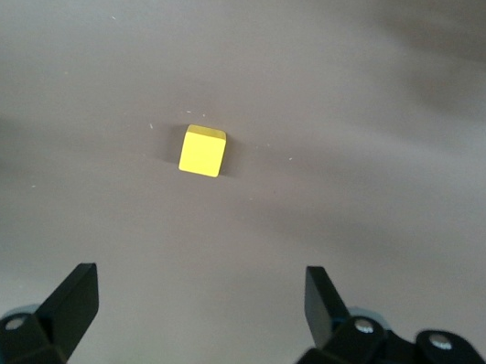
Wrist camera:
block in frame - YES
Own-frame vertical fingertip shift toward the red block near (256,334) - no red block in this image
